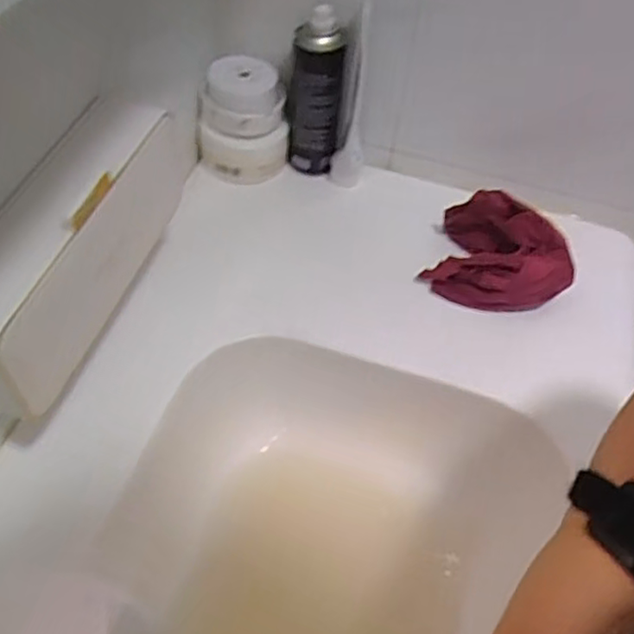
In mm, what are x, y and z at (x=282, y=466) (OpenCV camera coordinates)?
(-34, 144, 626)

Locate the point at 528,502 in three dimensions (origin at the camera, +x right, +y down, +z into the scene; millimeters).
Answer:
(196, 172, 602)

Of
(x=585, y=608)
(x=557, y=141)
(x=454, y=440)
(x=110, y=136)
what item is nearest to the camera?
(x=585, y=608)

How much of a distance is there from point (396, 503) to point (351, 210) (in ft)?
1.011

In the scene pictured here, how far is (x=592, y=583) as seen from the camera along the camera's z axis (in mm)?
312

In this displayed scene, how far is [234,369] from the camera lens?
59.0 centimetres

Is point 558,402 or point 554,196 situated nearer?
point 558,402

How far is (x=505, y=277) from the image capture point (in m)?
0.604

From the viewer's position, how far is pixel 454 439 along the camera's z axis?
59.8 centimetres

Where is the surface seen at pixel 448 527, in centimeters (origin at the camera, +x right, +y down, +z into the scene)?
(12.7, 20.3, 62.7)

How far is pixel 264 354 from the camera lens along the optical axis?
58.4 cm

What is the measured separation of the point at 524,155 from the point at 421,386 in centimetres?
29.3

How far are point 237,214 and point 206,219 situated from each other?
3.3cm

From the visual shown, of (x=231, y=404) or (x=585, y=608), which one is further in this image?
(x=231, y=404)

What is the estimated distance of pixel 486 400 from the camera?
569 millimetres

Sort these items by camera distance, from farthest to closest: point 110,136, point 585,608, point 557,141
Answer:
point 557,141, point 110,136, point 585,608

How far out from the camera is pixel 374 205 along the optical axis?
715mm

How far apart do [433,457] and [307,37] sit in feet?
1.367

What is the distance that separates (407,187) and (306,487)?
0.349m

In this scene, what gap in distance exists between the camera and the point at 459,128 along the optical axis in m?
0.690

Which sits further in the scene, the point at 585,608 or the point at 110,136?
the point at 110,136

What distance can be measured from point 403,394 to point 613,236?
0.306m

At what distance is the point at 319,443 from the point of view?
2.033 feet
